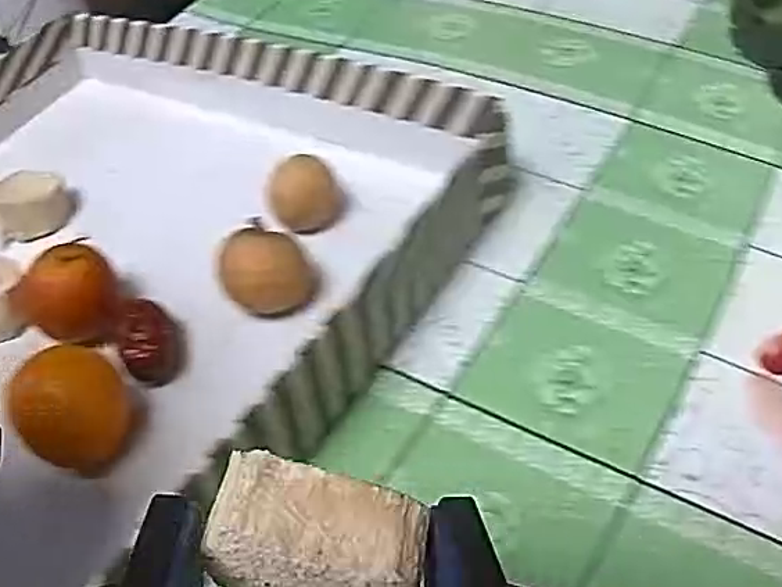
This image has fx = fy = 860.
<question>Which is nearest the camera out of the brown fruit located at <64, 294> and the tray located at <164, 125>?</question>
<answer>It looks like the brown fruit is nearer.</answer>
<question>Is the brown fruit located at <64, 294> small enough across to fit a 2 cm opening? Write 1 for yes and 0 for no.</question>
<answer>0</answer>
